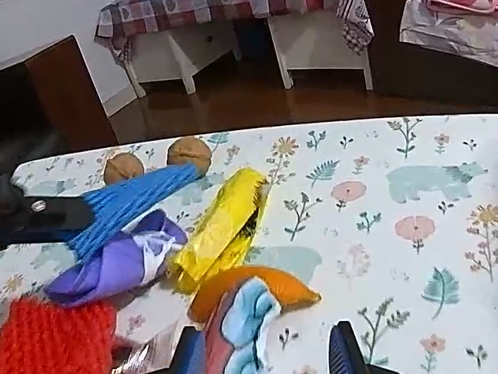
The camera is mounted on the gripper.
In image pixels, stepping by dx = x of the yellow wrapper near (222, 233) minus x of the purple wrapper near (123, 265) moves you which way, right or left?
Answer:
right
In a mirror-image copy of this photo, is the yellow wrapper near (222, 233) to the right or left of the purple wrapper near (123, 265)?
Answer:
left
